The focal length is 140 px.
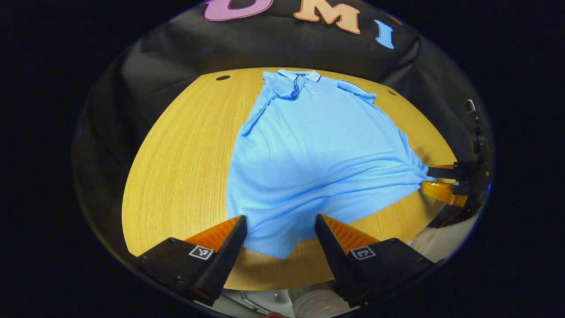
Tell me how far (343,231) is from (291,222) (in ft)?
0.188

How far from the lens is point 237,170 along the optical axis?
0.560 ft

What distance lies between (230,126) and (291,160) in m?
0.123

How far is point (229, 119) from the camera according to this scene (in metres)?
0.231

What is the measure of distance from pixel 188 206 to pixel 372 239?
0.640 ft

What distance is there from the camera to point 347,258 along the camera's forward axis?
64 millimetres

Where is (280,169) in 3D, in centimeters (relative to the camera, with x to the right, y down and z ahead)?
(-0.3, 1.0, 17.7)

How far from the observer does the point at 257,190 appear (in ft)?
0.515

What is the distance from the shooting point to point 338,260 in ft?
0.234

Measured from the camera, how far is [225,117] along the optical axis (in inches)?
9.21

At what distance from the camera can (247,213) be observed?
14.2cm

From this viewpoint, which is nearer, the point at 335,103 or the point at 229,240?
the point at 229,240

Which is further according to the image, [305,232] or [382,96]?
[382,96]

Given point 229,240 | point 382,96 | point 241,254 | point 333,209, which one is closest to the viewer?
point 229,240

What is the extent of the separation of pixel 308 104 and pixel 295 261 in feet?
1.027

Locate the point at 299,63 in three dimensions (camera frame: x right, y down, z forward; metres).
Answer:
(0.075, -0.494, 0.473)

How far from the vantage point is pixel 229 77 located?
380mm
